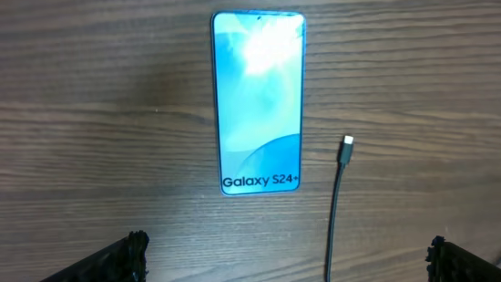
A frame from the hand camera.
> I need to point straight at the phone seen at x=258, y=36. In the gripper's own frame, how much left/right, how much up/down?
left: 2.7 cm, up: 4.9 cm
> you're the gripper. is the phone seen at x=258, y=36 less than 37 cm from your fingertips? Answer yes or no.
yes
